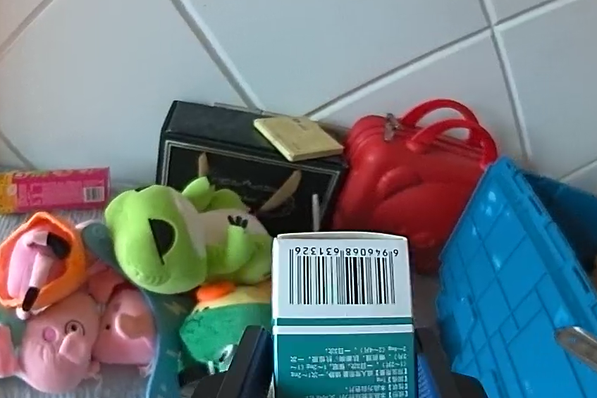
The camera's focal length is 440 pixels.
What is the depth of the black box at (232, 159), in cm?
66.2
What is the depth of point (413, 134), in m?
0.659
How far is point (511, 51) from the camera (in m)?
0.698
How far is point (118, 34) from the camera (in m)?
0.566
